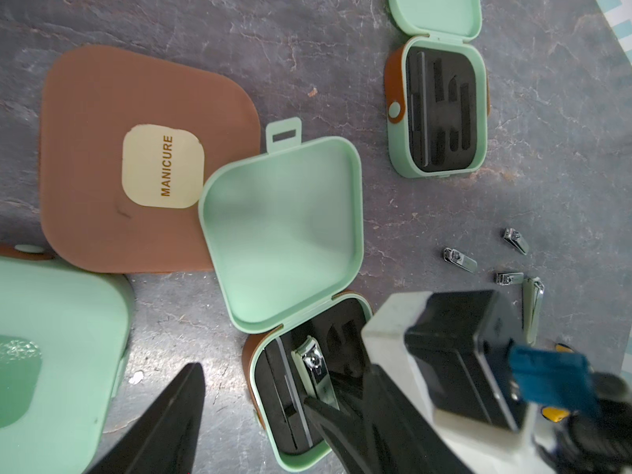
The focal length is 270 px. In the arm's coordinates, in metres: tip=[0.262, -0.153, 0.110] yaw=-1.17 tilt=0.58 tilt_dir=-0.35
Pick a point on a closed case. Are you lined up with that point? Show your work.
Closed case: at (0, 328)
Where the gripper would land: (226, 305)
Offset right in the image: about -0.104 m
Offset up in the image: about 0.008 m, ignoring height (the point only appears below the landing spot because of the viewpoint)
Image right, in the arm's axes = (cos(yaw), sin(yaw)) = (cos(-1.17), sin(-1.17)) = (0.390, -0.921)
Image up, in the arm's axes = (-sin(yaw), cos(yaw)) = (0.921, 0.390)
Move = offset right * image right + offset up * image up = -0.104 * (0.390, -0.921) + 0.008 * (0.921, 0.390) = (-0.033, 0.099) m
New position = tip + move = (0.262, -0.153) + (-0.033, 0.099) = (0.229, -0.054) m
Length of the move = sqrt((-0.033)^2 + 0.099^2) = 0.104 m
Lined up (within 0.02 m)? 0.104 >= 0.02, so no
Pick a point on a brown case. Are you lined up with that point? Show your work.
Brown case: at (145, 102)
Where the gripper would land: (226, 305)
Offset right in the image: about -0.043 m
Offset up in the image: about 0.111 m
Image right, in the arm's axes = (cos(yaw), sin(yaw)) = (cos(-1.17), sin(-1.17)) = (0.390, -0.921)
Image up, in the arm's axes = (-sin(yaw), cos(yaw)) = (0.921, 0.390)
Move = offset right * image right + offset up * image up = -0.043 * (0.390, -0.921) + 0.111 * (0.921, 0.390) = (0.085, 0.083) m
New position = tip + move = (0.262, -0.153) + (0.085, 0.083) = (0.347, -0.070) m
Length of the move = sqrt(0.085^2 + 0.083^2) = 0.119 m
Lined up (within 0.02 m)? 0.119 >= 0.02, so no
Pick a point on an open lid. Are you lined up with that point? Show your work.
Open lid: at (280, 230)
Where the gripper would land: (226, 305)
Offset right in the image: about 0.038 m
Offset up in the image: about 0.046 m
Image right, in the arm's axes = (cos(yaw), sin(yaw)) = (cos(-1.17), sin(-1.17)) = (0.390, -0.921)
Image up, in the arm's axes = (-sin(yaw), cos(yaw)) = (0.921, 0.390)
Move = offset right * image right + offset up * image up = 0.038 * (0.390, -0.921) + 0.046 * (0.921, 0.390) = (0.057, -0.017) m
New position = tip + move = (0.262, -0.153) + (0.057, -0.017) = (0.319, -0.170) m
Length of the move = sqrt(0.057^2 + (-0.017)^2) = 0.059 m
Lined up (within 0.02 m)? 0.059 >= 0.02, so no
